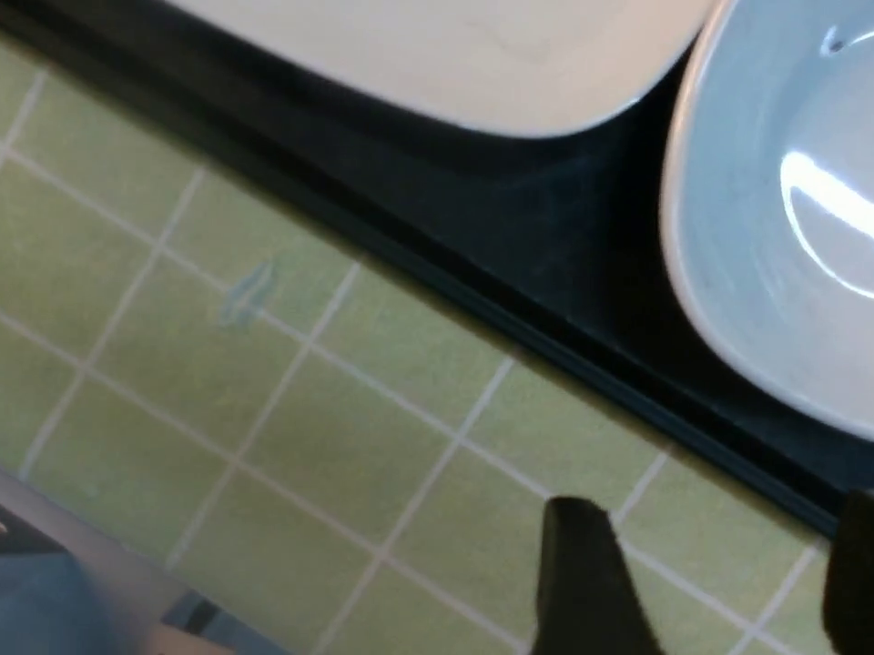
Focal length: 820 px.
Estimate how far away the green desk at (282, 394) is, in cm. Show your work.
Physical size ≈ 10.1 cm
Edge pixels: (174, 573), (365, 259)
Apparent size = sqrt((365 - 174)^2 + (573 - 259)^2) = 368 px
Depth = focal length * physical size / apparent size = 820 * 10.1 / 368 = 22.5 cm
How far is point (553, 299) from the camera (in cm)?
21.1
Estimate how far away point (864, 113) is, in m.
0.197
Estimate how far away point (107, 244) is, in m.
0.223
